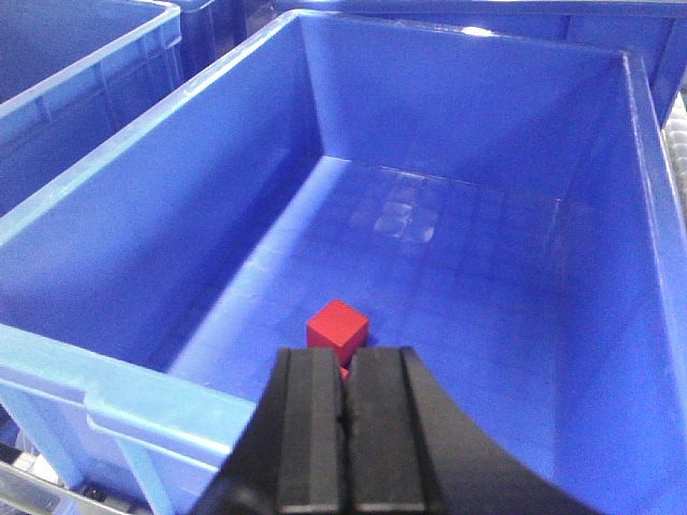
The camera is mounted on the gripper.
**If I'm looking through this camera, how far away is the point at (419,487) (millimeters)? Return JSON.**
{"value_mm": 74}

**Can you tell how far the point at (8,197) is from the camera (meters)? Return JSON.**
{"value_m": 0.407}

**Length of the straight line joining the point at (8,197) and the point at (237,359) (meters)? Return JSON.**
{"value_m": 0.214}

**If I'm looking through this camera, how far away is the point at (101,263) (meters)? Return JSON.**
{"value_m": 0.345}

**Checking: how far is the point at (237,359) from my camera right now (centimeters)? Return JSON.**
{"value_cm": 41.8}

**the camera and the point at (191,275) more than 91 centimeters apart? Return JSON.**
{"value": false}

